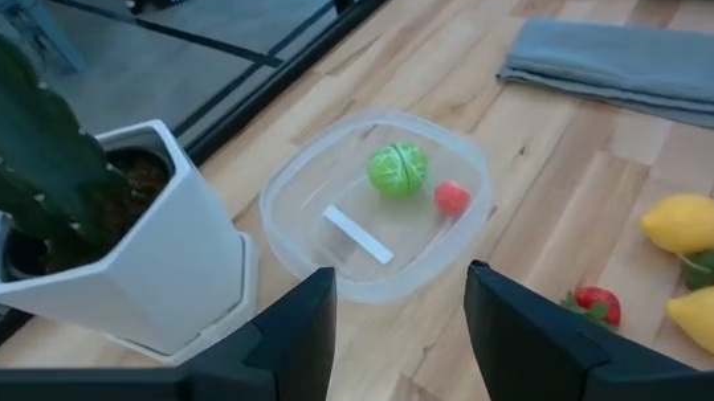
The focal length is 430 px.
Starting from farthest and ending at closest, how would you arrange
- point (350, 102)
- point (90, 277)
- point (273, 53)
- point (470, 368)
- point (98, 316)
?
point (273, 53) > point (350, 102) > point (470, 368) > point (98, 316) > point (90, 277)

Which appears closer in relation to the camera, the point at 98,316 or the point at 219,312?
the point at 98,316

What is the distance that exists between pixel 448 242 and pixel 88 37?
3.596 meters

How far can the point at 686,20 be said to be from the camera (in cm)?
47.2

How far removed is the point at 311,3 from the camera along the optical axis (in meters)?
2.656

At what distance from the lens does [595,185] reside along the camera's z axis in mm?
362

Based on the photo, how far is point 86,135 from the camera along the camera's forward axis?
0.778 ft

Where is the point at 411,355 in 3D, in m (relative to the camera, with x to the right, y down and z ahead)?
(0.039, 0.111, 0.304)

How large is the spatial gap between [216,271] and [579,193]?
0.300 m

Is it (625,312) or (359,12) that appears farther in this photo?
(359,12)

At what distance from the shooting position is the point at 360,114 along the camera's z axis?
48.6 centimetres

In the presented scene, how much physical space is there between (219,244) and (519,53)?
366mm

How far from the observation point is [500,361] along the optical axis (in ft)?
0.273

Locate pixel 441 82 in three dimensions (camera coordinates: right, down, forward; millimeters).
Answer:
(97, -135, 493)

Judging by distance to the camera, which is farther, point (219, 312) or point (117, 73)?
point (117, 73)

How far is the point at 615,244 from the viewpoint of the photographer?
325mm

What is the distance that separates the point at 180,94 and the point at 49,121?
228.2cm

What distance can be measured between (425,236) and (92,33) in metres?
3.563

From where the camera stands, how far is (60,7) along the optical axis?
11.685 feet

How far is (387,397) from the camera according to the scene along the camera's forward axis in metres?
0.289

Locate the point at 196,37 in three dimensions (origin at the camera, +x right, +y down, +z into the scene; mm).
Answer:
(-998, -1014, 2683)

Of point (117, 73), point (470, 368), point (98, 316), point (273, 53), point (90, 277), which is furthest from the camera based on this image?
point (117, 73)

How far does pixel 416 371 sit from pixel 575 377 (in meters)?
0.255
